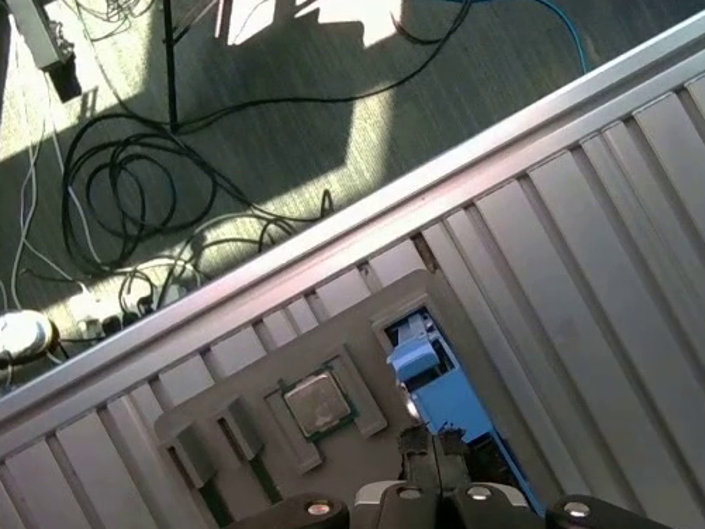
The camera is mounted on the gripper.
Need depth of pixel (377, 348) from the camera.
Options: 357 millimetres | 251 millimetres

357 millimetres

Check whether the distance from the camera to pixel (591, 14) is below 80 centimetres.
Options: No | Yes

No

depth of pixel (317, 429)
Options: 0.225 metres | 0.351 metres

0.351 metres

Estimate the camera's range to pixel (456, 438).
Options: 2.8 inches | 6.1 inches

6.1 inches

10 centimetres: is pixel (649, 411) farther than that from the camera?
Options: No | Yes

Yes

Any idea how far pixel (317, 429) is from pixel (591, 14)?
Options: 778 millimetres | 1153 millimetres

1153 millimetres

